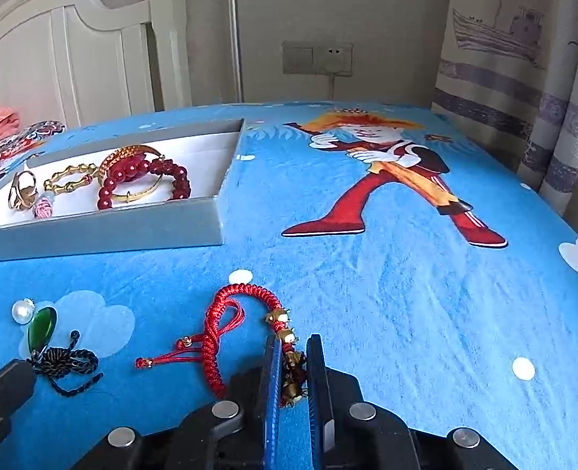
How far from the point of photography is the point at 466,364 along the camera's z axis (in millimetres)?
119

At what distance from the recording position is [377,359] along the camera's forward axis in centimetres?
12.6

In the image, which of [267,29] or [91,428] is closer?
[91,428]

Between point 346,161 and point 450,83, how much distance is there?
361 millimetres

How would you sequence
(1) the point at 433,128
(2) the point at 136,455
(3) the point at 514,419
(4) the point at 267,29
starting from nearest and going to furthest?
1. (2) the point at 136,455
2. (3) the point at 514,419
3. (1) the point at 433,128
4. (4) the point at 267,29

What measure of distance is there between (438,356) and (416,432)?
2.51 inches

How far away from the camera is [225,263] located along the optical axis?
182 millimetres

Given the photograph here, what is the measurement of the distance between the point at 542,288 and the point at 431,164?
0.580 ft

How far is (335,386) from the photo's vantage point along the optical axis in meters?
0.088

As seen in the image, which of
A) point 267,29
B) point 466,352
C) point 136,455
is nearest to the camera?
point 136,455

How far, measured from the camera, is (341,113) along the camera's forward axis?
0.462 metres

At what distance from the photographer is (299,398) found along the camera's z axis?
4.38 inches

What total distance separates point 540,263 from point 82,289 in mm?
286

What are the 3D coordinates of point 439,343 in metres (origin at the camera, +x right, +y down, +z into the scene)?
(0.066, 0.047, 0.130)

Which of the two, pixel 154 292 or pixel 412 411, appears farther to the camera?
pixel 154 292

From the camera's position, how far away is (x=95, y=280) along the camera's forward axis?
0.570ft

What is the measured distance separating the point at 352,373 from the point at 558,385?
0.100m

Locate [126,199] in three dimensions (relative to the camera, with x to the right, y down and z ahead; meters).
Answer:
(-0.128, -0.031, 0.242)

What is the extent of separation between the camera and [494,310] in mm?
143

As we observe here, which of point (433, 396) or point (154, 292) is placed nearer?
point (433, 396)

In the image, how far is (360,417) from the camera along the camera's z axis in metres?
0.070

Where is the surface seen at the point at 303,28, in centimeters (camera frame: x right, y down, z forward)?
(3.2, -51.6, 71.5)

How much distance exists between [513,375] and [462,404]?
31mm
